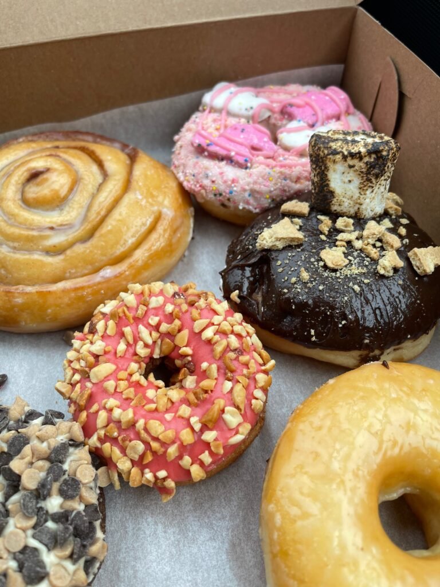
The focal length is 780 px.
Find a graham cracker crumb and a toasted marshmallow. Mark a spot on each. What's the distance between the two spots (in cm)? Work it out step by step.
Graham cracker crumb: pixel (279, 236), depth ≈ 32.0 cm
Toasted marshmallow: pixel (352, 171), depth ≈ 32.1 cm
Gap in the image plane ≈ 4.0 cm
Depth gap = 32.1 − 32.0 = 0.1 cm
Straight-line distance = √(gap in the image plane² + depth gap²) = √(4.0² + 0.1²) = 4.0 cm
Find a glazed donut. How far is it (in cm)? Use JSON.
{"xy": [177, 407], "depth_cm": 28.9}
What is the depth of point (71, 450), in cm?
28.3
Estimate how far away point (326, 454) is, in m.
0.264
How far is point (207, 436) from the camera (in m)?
0.282
